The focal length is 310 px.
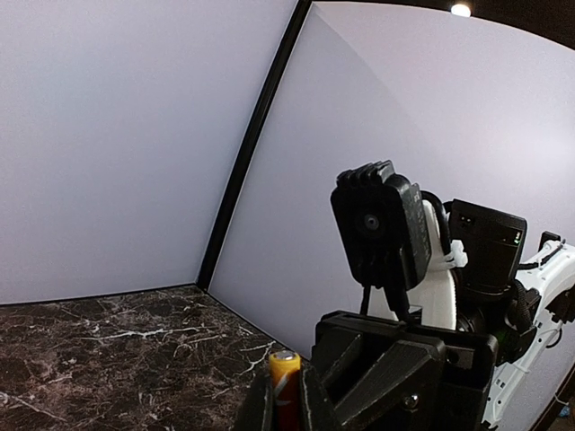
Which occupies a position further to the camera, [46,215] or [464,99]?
[464,99]

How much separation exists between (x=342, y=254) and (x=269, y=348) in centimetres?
28.2

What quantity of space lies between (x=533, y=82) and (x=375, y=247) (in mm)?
733

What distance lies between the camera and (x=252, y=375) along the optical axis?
1.801 feet

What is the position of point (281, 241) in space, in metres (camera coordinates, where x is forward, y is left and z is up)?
(0.819, -0.005, -0.067)

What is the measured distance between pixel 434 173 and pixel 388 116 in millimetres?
178

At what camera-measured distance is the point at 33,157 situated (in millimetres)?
417

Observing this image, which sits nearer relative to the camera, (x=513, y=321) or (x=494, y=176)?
(x=513, y=321)

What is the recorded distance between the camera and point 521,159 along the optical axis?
52.0 cm

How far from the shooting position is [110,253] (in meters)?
0.624

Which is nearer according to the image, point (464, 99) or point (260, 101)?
point (464, 99)

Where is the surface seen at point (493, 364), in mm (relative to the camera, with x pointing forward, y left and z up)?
(105, -97, -67)

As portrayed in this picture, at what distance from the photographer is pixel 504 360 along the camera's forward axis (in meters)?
0.181

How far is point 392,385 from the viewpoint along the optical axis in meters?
0.098

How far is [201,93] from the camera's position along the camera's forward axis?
688 mm

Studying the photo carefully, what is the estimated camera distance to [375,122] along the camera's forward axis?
2.298ft

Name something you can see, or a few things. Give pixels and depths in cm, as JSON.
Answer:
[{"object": "slim red cylindrical battery", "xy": [285, 382], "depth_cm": 8.7}]

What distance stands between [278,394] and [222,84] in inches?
30.16
